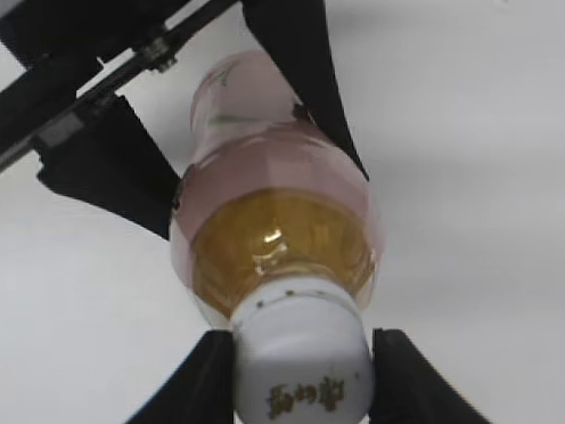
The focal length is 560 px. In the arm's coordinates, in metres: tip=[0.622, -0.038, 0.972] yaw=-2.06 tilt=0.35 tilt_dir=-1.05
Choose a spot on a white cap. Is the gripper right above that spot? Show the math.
White cap: at (302, 381)
Going straight down, the gripper lands at: (305, 369)
Error right in the picture ≈ -0.004 m
Error up in the picture ≈ 0.003 m
Picture right, in the arm's axes = (cos(yaw), sin(yaw)) = (cos(-2.06), sin(-2.06)) = (-0.470, -0.883)
Picture up, in the arm's axes = (-sin(yaw), cos(yaw)) = (0.883, -0.470)
Move = error right × picture right + error up × picture up = -0.004 × (-0.470, -0.883) + 0.003 × (0.883, -0.470) = (0.005, 0.002) m
Target = tip + move = (0.622, -0.038) + (0.005, 0.002) = (0.627, -0.036) m
Distance to move = √(0.005² + 0.002²) = 0.005 m
Lined up (within 0.02 m)? 0.005 < 0.02, so yes
